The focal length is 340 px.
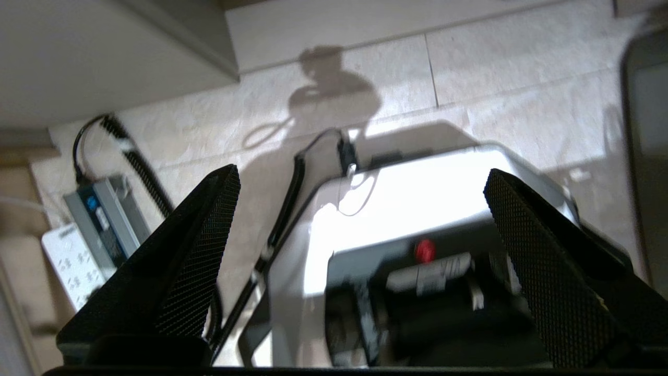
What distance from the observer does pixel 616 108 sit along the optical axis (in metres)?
0.687

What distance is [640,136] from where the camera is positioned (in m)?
0.611

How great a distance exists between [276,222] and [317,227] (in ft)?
0.921

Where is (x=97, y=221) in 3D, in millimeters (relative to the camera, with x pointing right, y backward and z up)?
(-483, -689, -61)

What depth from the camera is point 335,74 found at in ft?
2.195

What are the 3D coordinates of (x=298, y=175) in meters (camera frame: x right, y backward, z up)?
(-0.072, -0.689, 0.032)

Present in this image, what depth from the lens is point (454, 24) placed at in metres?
0.663

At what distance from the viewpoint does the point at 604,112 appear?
0.690m

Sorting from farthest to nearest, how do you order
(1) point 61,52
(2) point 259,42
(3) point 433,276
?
(2) point 259,42
(3) point 433,276
(1) point 61,52

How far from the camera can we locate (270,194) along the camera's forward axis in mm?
717

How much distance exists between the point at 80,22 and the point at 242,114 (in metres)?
0.380

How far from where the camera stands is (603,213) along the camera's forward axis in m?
0.727

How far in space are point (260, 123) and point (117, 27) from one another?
355mm

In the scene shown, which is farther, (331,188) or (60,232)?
(60,232)

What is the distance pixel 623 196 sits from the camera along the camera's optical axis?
0.725 metres

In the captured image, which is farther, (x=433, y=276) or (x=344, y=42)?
(x=344, y=42)

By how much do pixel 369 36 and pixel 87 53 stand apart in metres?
0.452

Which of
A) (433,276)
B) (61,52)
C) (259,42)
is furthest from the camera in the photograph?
(259,42)

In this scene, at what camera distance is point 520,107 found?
0.690 metres

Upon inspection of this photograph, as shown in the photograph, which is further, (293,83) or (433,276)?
(293,83)

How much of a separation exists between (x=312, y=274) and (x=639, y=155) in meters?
0.642

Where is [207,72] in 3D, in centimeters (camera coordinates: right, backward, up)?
(-20.8, -55.6, 19.5)

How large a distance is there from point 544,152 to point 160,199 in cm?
81.0
